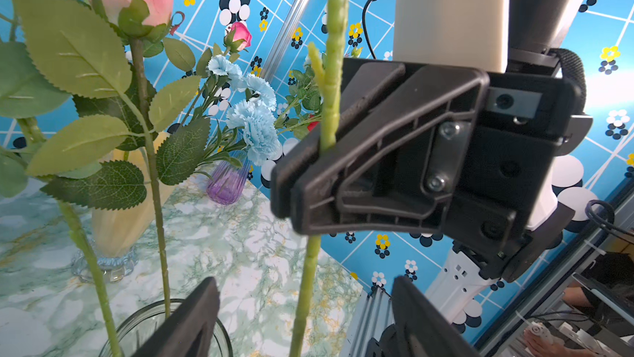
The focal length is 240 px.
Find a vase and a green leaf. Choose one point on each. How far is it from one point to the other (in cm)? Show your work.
Vase: pixel (227, 183), depth ≈ 72.8 cm
Green leaf: pixel (74, 44), depth ≈ 11.1 cm
Gap in the image plane ≈ 17.7 cm
Depth gap = 72.8 − 11.1 = 61.7 cm
Distance = √(gap in the image plane² + depth gap²) = √(17.7² + 61.7²) = 64.2 cm
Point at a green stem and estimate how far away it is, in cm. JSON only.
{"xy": [137, 44], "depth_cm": 14.9}
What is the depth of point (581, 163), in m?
0.560
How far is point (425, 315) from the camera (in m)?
0.073
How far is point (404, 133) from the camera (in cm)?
7.7
